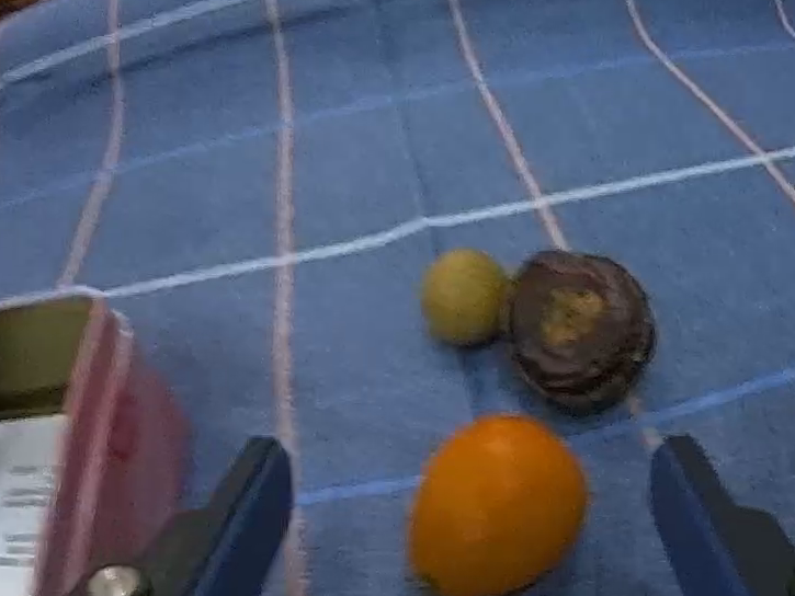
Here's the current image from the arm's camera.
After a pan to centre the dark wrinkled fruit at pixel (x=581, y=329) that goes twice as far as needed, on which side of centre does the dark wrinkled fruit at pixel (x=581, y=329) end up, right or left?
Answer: left
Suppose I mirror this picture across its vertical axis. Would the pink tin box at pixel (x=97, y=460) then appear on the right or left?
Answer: right
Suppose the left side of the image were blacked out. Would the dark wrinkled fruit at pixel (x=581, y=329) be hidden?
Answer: no
